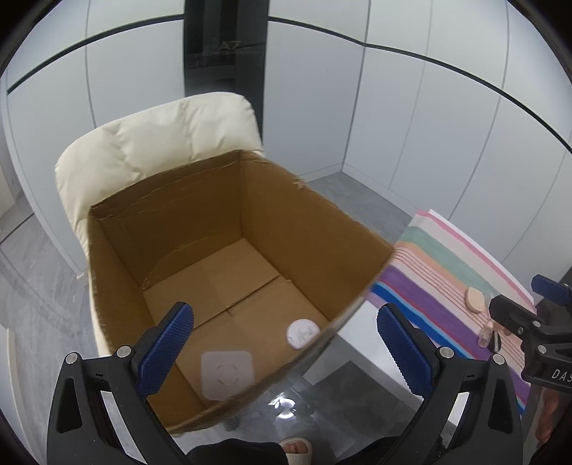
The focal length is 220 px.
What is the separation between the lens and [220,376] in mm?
271

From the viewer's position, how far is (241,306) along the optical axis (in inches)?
15.21

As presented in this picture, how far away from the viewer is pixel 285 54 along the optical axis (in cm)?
76.8

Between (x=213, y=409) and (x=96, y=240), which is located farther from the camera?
(x=96, y=240)

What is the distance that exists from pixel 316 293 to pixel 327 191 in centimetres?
117.2

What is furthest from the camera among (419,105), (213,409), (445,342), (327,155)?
(327,155)

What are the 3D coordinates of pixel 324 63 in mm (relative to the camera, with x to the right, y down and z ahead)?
(222, -994, 910)

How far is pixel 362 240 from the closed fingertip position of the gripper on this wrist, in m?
0.15

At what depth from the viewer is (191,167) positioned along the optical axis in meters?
0.31

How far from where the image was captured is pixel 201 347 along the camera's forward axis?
12.65 inches

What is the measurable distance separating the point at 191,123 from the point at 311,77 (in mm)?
871

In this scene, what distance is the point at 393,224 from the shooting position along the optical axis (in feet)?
4.15

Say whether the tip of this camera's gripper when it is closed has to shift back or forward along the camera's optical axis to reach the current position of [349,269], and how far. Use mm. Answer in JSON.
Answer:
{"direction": "forward", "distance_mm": 153}

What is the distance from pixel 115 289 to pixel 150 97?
2.508 feet

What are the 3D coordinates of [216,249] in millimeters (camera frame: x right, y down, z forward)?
(-150, 18, 465)

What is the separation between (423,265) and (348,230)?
0.31 metres

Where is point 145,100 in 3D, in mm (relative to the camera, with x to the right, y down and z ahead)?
(-520, -529, 571)

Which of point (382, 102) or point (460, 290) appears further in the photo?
point (382, 102)

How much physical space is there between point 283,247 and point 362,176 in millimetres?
1378

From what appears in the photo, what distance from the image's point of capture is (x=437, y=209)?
44.80 inches

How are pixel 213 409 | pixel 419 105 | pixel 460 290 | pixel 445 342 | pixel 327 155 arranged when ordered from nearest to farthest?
1. pixel 213 409
2. pixel 445 342
3. pixel 460 290
4. pixel 419 105
5. pixel 327 155

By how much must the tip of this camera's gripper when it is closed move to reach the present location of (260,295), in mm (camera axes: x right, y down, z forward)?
(-45, 67, 275)

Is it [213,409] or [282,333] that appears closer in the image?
[213,409]

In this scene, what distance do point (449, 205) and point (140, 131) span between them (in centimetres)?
149.9

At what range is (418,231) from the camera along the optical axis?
0.52m

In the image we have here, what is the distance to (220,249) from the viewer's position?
0.47 m

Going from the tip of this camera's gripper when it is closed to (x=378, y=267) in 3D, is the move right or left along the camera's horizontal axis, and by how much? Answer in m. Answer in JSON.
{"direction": "right", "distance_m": 0.111}
